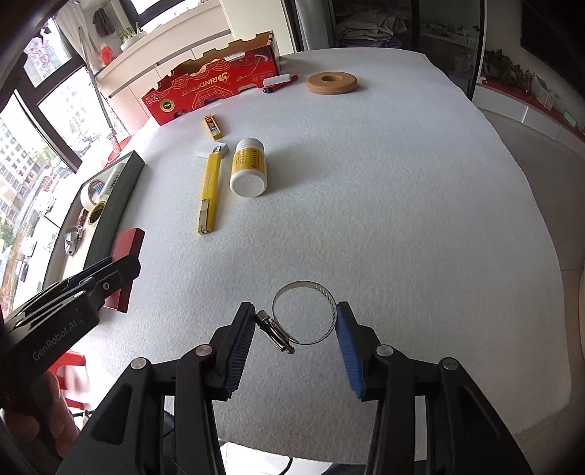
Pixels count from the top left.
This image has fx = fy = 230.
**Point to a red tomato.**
I can't find the red tomato in this picture.

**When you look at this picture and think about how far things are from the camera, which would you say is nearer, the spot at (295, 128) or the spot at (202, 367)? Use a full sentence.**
The spot at (295, 128) and the spot at (202, 367) differ in depth, and the closer of them is the spot at (202, 367).

